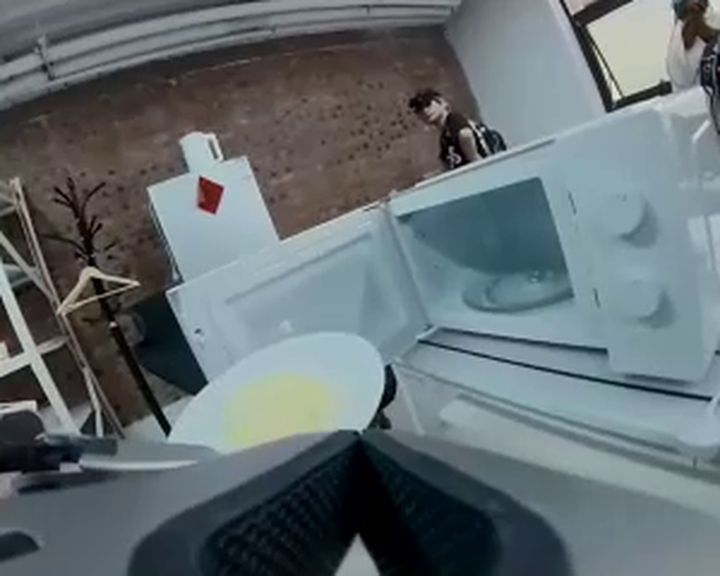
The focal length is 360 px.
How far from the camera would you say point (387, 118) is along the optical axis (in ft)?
8.752

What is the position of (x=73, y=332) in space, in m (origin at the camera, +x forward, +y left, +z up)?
(1.722, 1.610, -0.280)

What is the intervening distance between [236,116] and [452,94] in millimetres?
1949

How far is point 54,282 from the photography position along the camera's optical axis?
5.580ft

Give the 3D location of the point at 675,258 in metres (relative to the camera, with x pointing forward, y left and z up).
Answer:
(0.220, -0.236, 0.018)

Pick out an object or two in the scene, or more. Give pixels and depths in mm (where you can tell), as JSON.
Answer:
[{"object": "microwave", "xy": [572, 243], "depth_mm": 311}, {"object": "plate", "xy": [274, 394]}]

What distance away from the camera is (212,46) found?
1.999 m

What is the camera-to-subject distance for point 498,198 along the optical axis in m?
0.625

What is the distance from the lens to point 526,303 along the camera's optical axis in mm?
448

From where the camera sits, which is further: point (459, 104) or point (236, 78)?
point (459, 104)

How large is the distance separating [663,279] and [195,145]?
1882mm

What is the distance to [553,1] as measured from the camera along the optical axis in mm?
2113

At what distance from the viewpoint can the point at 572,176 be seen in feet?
0.899

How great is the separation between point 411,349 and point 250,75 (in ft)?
7.874

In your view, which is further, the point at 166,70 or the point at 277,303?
the point at 166,70

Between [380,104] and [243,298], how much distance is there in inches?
105.41

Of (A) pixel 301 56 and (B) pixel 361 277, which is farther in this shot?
(A) pixel 301 56

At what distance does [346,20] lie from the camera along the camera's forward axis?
2.320 metres
